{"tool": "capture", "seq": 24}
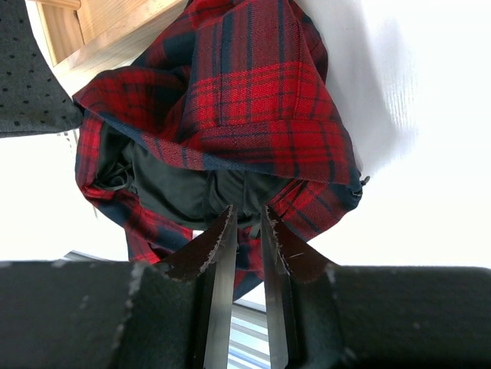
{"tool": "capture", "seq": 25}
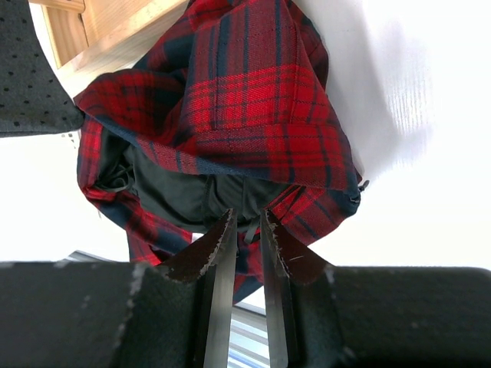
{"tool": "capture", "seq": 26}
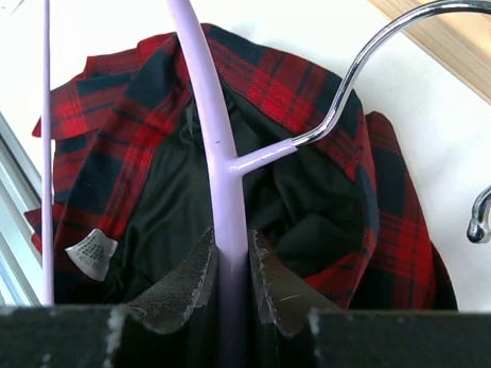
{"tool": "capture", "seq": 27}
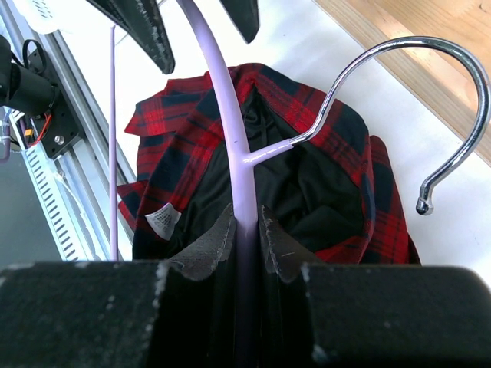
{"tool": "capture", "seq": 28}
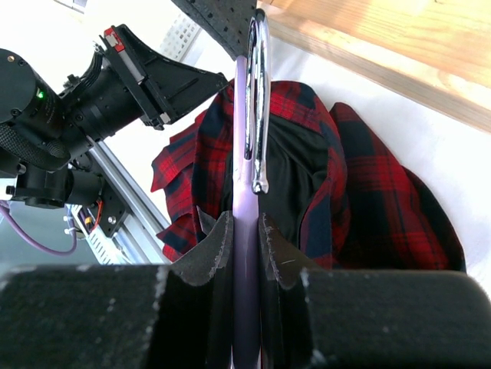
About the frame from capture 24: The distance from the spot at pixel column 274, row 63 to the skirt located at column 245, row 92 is 2.2 centimetres.
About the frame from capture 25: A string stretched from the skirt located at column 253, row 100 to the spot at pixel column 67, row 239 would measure 62.2 centimetres.
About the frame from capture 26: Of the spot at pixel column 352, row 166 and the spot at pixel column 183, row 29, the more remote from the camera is the spot at pixel column 352, row 166.
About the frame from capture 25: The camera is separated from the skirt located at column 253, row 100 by 16.8 centimetres.
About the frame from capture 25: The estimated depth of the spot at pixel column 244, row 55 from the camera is 17.0 centimetres.
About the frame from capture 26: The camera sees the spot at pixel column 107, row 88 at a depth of 32.9 centimetres.
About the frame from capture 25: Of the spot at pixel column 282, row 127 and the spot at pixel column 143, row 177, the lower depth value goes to the spot at pixel column 282, row 127.
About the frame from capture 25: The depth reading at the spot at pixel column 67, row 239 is 64.0 centimetres.
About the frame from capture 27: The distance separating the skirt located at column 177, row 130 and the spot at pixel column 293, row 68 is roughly 16.3 centimetres.
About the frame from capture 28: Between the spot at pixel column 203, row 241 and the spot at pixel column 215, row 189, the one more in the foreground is the spot at pixel column 203, row 241.
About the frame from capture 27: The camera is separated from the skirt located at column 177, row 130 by 32.6 centimetres.
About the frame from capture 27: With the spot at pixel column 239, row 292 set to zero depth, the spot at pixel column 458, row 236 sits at 18.5 centimetres.
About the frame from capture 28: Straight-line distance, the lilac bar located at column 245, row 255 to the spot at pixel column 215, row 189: 28.1 centimetres.
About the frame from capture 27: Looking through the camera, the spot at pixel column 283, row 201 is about 29.2 centimetres away.
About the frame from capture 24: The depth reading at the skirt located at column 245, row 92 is 17.3 centimetres.
